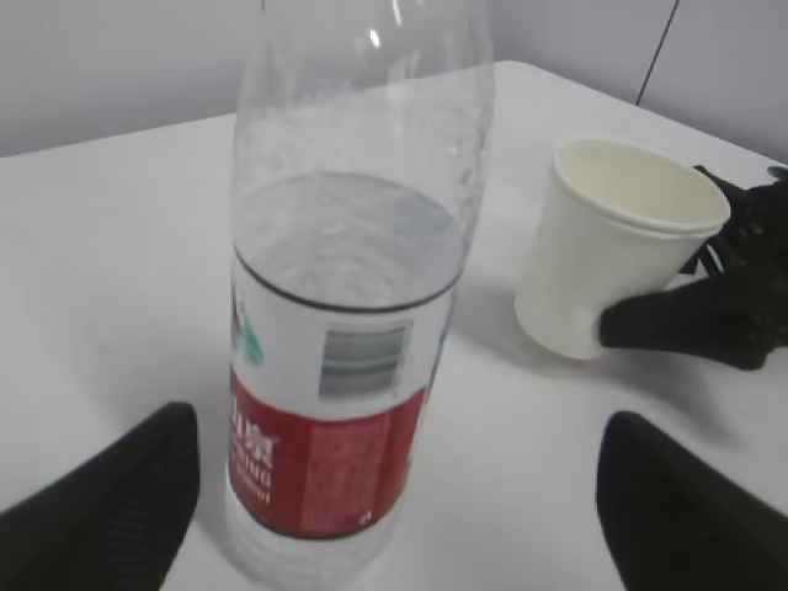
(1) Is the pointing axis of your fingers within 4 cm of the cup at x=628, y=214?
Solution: no
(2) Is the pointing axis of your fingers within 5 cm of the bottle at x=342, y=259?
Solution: yes
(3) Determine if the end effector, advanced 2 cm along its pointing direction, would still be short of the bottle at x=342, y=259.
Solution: yes
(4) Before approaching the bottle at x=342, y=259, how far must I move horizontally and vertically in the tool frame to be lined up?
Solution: 0.016 m to the left, 0.026 m up
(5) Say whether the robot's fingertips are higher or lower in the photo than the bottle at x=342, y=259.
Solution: lower
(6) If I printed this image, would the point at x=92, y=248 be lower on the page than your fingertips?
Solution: no
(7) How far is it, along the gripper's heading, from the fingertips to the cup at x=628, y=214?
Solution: 0.162 m
